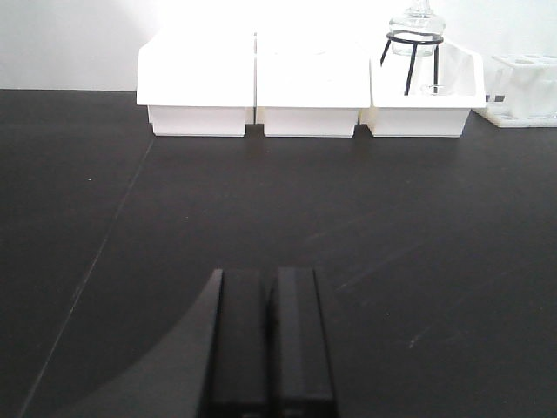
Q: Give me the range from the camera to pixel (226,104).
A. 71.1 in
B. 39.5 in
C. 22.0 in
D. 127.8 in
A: C
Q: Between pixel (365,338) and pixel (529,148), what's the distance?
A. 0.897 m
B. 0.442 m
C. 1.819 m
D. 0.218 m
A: B
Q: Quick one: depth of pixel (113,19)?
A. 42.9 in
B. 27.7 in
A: B
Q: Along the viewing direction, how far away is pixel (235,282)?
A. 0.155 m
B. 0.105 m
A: B
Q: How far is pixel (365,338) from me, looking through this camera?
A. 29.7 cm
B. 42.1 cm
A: A
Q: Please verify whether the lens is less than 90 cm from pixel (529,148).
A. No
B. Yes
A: B
